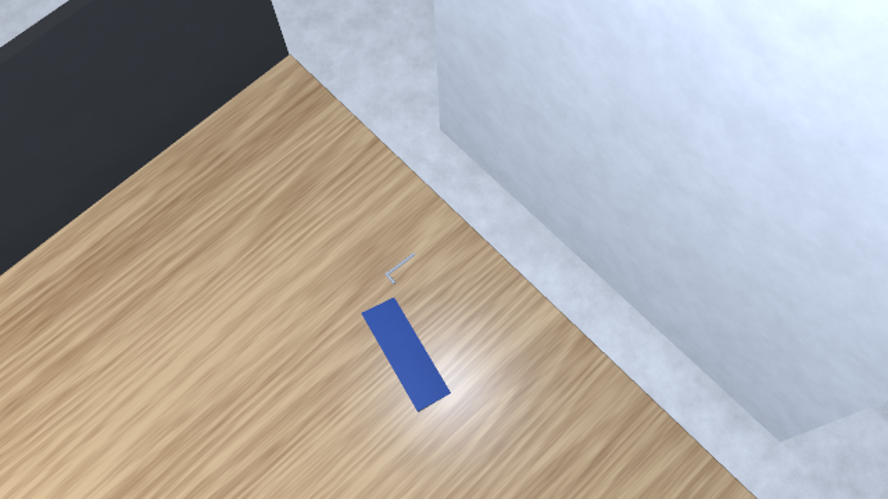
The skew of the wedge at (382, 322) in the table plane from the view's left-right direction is 60 deg.
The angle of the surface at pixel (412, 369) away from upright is 78 deg.
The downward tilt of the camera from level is 69 deg.
